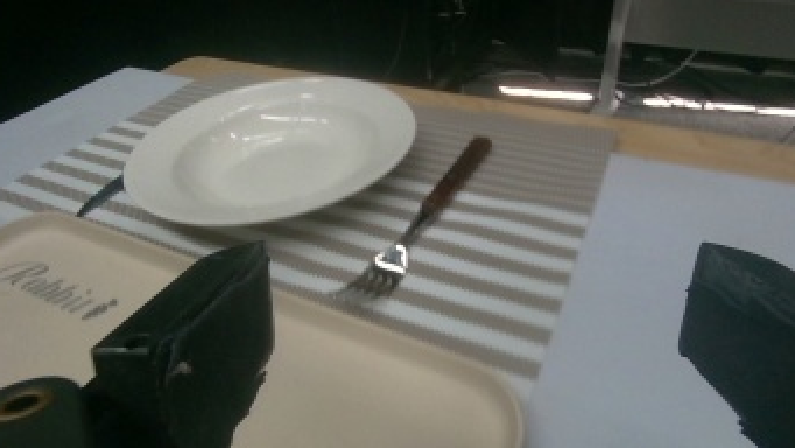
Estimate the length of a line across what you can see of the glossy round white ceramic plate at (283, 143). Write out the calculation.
True size ≈ 20.5 cm
Edge pixels: (128, 186), (410, 115)
Size in the image = √((410 − 128)² + (186 − 115)²) = 291 px
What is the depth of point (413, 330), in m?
0.28
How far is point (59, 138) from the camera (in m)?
0.48
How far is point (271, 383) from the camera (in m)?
0.25
